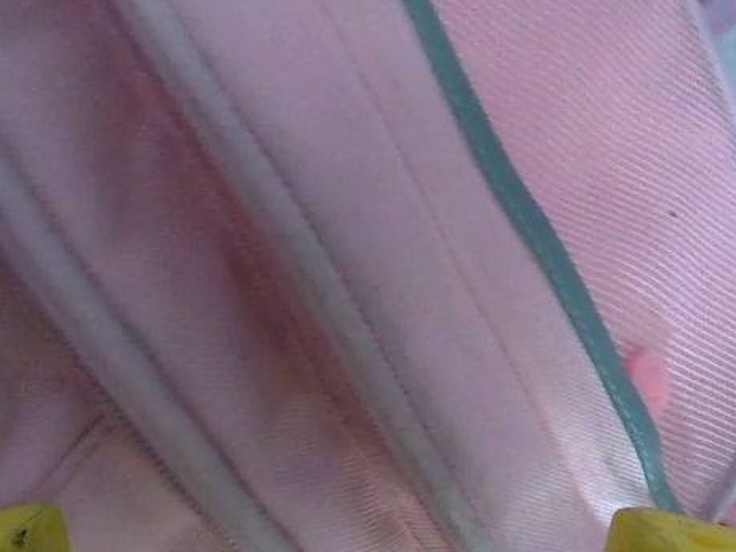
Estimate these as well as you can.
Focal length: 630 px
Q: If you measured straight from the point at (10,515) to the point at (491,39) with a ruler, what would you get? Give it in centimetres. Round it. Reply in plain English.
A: As the crow flies, the point at (10,515) to the point at (491,39) is 12 centimetres.
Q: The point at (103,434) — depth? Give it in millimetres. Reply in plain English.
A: The range from the camera to the point at (103,434) is 93 millimetres.
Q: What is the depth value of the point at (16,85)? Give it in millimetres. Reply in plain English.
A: Relative to the camera, the point at (16,85) sits at a depth of 80 millimetres.
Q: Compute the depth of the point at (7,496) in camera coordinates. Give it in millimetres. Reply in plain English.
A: The point at (7,496) appears at a camera distance of 85 millimetres.
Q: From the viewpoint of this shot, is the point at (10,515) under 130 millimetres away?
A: yes
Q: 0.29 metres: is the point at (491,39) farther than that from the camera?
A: no
